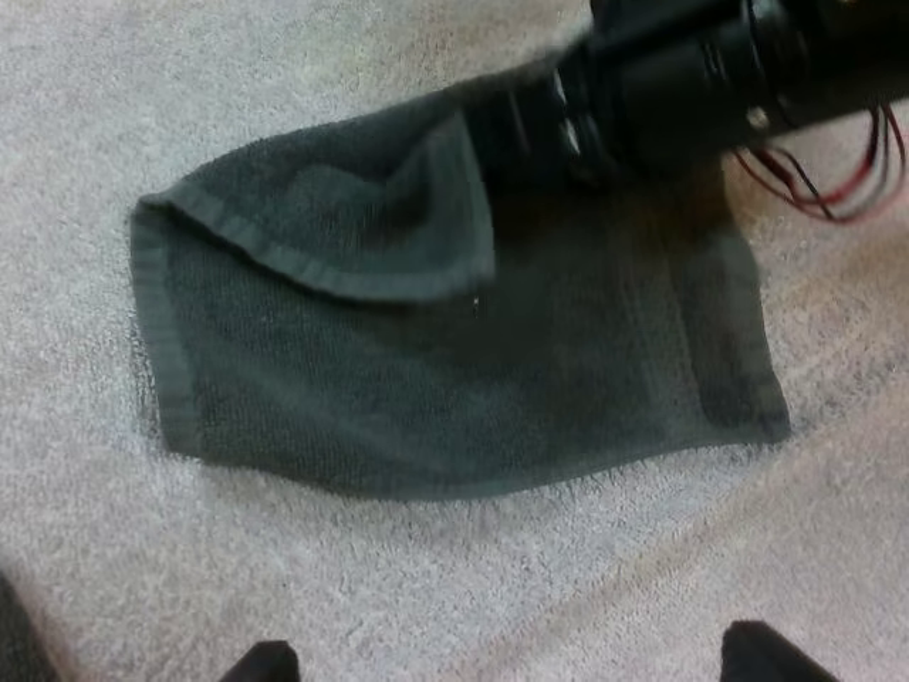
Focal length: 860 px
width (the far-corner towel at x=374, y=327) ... 180 mm
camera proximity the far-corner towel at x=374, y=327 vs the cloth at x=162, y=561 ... the cloth
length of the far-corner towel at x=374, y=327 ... 276 mm
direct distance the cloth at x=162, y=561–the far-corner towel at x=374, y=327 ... 123 mm
